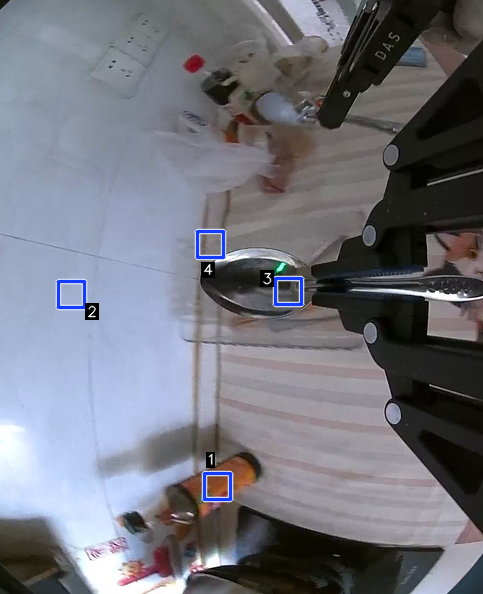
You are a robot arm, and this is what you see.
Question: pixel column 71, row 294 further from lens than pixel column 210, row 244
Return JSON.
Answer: {"estimate": false}

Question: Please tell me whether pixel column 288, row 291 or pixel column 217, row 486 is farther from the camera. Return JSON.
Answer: {"estimate": "pixel column 217, row 486"}

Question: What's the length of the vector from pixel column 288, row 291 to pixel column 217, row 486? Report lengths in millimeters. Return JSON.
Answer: {"estimate_mm": 351}

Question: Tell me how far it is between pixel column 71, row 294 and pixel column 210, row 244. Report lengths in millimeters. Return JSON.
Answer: {"estimate_mm": 268}

